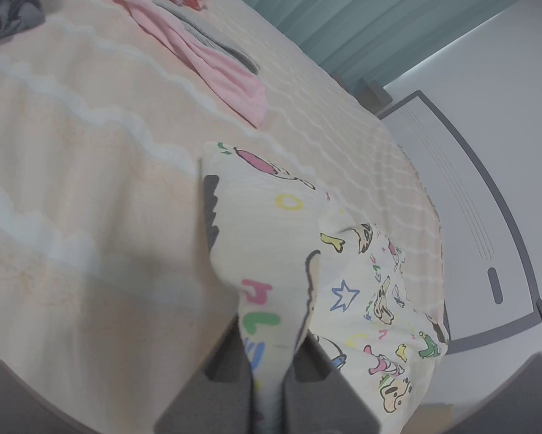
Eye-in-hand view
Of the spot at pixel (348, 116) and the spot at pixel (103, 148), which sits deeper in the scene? The spot at pixel (348, 116) is more distant.
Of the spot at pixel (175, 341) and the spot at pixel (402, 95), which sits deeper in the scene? The spot at pixel (402, 95) is more distant.
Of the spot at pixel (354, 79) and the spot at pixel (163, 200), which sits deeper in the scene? The spot at pixel (354, 79) is more distant.
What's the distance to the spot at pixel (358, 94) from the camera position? Looks like 1.354 meters.
